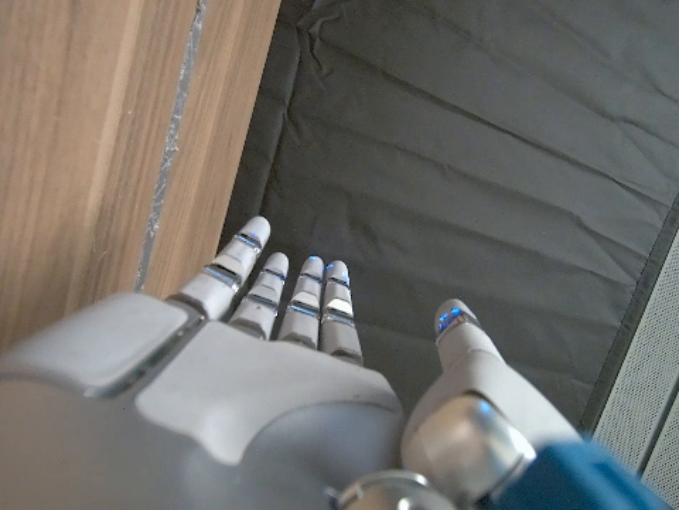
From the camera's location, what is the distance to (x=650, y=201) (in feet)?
1.994

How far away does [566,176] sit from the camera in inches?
22.90

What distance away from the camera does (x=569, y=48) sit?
0.553 meters

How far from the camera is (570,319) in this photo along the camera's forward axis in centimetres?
62.1

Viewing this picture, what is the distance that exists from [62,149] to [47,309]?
0.081 meters

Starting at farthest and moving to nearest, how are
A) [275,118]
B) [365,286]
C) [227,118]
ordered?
[365,286] > [275,118] > [227,118]

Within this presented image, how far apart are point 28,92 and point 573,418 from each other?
89.8 centimetres

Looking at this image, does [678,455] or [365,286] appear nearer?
[365,286]

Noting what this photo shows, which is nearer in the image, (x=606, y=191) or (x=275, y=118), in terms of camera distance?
(x=275, y=118)

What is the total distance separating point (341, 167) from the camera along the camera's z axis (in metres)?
0.534

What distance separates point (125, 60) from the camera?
18.2 centimetres

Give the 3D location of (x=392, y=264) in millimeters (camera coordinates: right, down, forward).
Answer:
(96, 16, 564)

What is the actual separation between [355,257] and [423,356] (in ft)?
0.729

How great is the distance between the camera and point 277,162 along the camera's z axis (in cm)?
52.2

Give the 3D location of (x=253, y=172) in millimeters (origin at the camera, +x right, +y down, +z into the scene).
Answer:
(-137, -123, 520)

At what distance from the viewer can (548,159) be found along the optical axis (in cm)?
57.3

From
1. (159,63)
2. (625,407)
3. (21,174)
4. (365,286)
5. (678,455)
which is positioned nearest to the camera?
(21,174)

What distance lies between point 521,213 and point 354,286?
33.4 cm

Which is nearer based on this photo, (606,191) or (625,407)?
(606,191)

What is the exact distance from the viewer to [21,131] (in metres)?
0.133

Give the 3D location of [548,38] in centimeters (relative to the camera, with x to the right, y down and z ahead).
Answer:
(35.8, -34.1, 54.7)

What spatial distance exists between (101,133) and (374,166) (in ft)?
1.362

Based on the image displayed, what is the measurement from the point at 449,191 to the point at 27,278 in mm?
544
